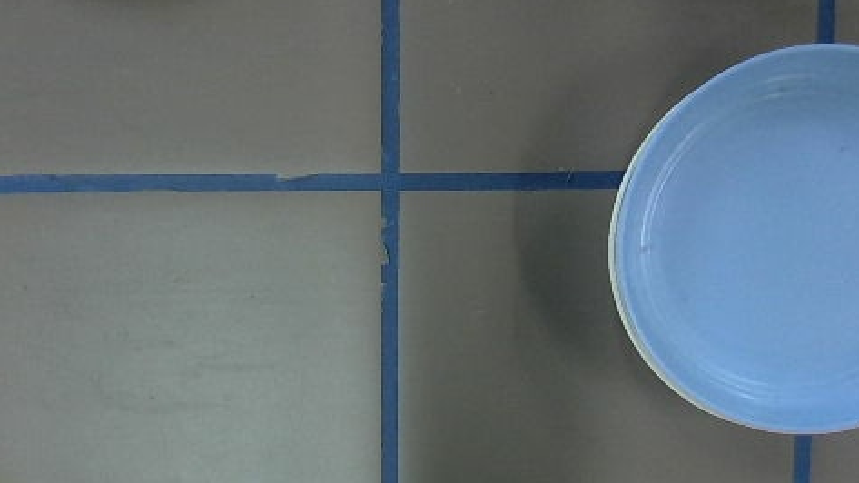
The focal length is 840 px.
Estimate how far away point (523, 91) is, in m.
0.472
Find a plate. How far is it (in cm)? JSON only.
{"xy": [785, 246], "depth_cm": 47.4}
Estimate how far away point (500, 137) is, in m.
0.475
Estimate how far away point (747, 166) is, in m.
0.468
